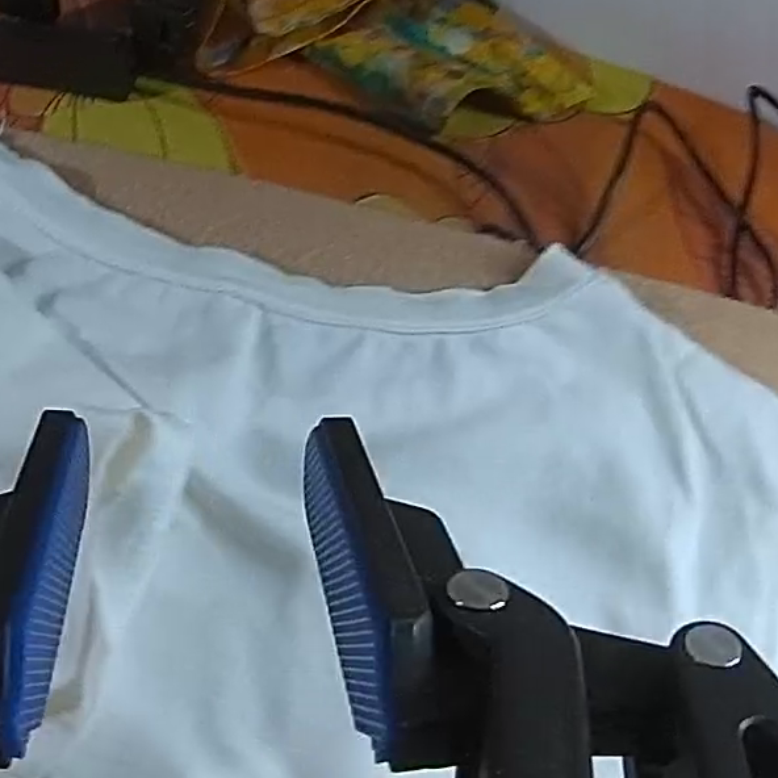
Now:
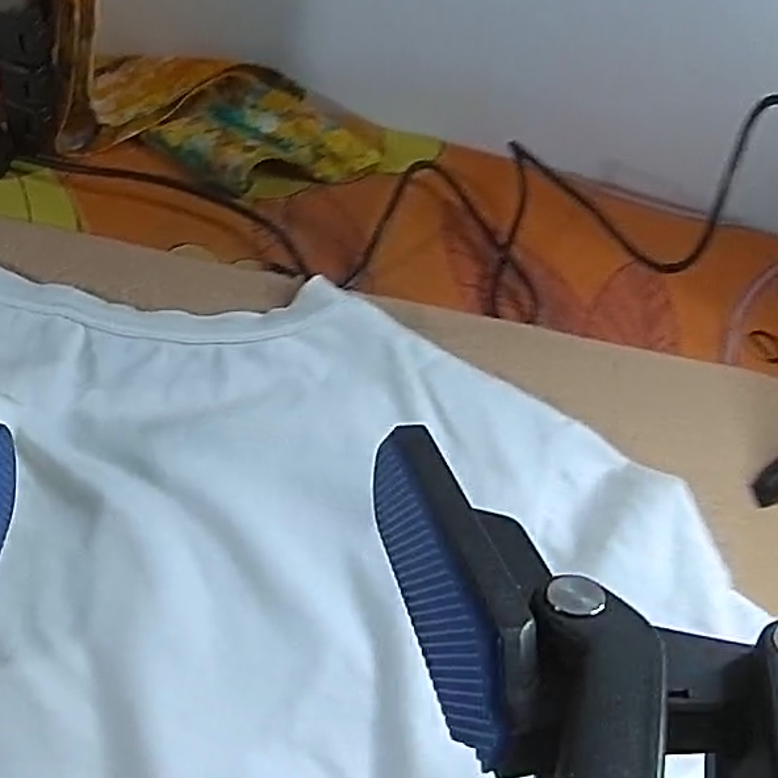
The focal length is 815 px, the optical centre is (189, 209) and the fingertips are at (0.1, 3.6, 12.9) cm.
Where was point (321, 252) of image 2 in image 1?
[543, 212]
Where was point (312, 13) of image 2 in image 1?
out of view
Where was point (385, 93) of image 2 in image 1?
[595, 16]
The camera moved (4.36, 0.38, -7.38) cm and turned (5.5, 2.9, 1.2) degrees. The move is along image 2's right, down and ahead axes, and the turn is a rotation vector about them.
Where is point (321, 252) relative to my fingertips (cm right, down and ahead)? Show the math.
Same point in image 1: (543, 212)
Lens distortion: too large to triangulate
Depth ≈ 30.4 cm
Right of the camera = (x − centre x) × depth / focal length = (321 − 189) × 30.4 / 815 = 4.9 cm
Down from the camera = (y − centre y) × depth / focal length = (252 − 209) × 30.4 / 815 = 1.6 cm
Offset = (right, down, depth) − fingertips = (4.9, 1.6, 30.4) − (0.1, 3.6, 12.9) = (4.8, -2.0, 17.5) cm
Between the fingers? no
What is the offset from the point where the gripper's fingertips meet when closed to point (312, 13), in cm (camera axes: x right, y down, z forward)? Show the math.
Same point in image 1: out of view, so can't triangulate
Depth ≈ 32.0 cm
Right of the camera ≈ 5.0 cm
Down from the camera ≈ -7.9 cm
Offset = (right, down, depth) − fingertips = (5.0, -7.9, 32.0) − (0.1, 3.6, 12.9) = (4.9, -11.5, 19.1) cm
Between the fingers? no
